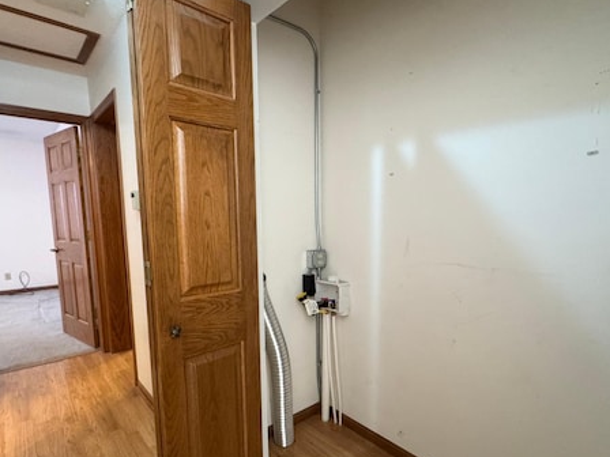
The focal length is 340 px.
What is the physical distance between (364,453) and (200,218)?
5.27 ft

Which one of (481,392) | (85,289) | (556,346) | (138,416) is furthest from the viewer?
(85,289)

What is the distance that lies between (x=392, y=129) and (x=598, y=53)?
85cm

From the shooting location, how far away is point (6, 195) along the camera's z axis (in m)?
6.14

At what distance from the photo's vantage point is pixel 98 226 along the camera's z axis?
3.24 meters

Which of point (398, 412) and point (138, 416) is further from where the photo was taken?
point (138, 416)

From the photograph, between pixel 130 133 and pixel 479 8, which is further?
pixel 130 133

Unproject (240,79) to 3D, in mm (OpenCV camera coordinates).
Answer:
(-233, -556, 1383)

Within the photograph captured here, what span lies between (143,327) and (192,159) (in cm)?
179

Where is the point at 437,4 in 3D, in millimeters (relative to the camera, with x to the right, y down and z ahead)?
(605, -990, 1565)

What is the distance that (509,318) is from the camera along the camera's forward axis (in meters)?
1.30

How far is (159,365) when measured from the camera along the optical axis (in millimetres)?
1168

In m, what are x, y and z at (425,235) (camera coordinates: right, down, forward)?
(0.60, 0.04, 1.62)

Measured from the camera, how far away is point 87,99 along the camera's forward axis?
3.30m

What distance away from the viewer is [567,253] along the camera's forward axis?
3.77 feet

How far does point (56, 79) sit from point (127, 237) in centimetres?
158

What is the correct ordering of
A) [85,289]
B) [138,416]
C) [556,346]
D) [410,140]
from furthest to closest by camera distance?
[85,289] → [138,416] → [410,140] → [556,346]

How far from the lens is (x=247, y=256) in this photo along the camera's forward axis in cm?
140

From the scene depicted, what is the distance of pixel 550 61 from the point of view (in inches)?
47.4

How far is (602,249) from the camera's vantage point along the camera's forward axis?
1.07 meters

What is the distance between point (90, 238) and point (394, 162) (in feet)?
9.49

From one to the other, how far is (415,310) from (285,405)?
0.94m
